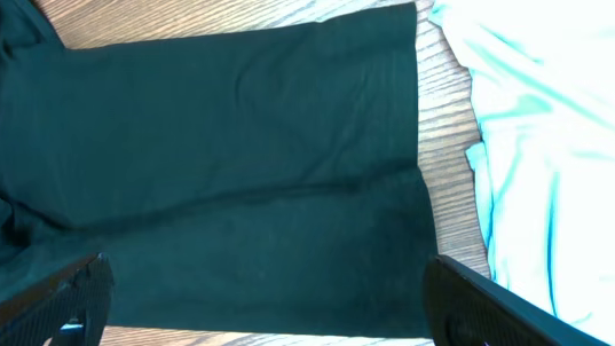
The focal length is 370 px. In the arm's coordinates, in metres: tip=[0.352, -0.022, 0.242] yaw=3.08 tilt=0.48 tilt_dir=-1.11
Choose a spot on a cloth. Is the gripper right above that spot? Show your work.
Cloth: pixel (535, 13)
Spot straight below the gripper: (336, 171)
Offset right in the image ~ 0.154 m
Offset up in the image ~ 0.131 m
Image right, in the arm's axes = (cos(yaw), sin(yaw)) = (cos(3.08), sin(3.08)) = (-0.998, 0.062)
Image up, in the arm's axes = (-sin(yaw), cos(yaw)) = (-0.062, -0.998)
Move = offset right * image right + offset up * image up = 0.154 * (-0.998, 0.062) + 0.131 * (-0.062, -0.998) = (-0.162, -0.121) m
Goal = tip + move = (0.352, -0.022) + (-0.162, -0.121) = (0.190, -0.143) m
Distance to move = sqrt((-0.162)**2 + (-0.121)**2) = 0.202 m
Lined up (within 0.02 m)? 0.202 >= 0.02, so no
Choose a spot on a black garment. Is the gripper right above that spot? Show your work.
Black garment: pixel (204, 156)
Spot straight below the gripper: (336, 171)
Offset right in the image ~ -0.131 m
Offset up in the image ~ 0.012 m
Image right, in the arm's axes = (cos(yaw), sin(yaw)) = (cos(3.08), sin(3.08)) = (-0.998, 0.062)
Image up, in the arm's axes = (-sin(yaw), cos(yaw)) = (-0.062, -0.998)
Move = offset right * image right + offset up * image up = -0.131 * (-0.998, 0.062) + 0.012 * (-0.062, -0.998) = (0.130, -0.020) m
Goal = tip + move = (0.352, -0.022) + (0.130, -0.020) = (0.482, -0.042) m
Distance to move = sqrt(0.130**2 + (-0.020)**2) = 0.132 m
Lined up (within 0.02 m)? 0.132 >= 0.02, so no
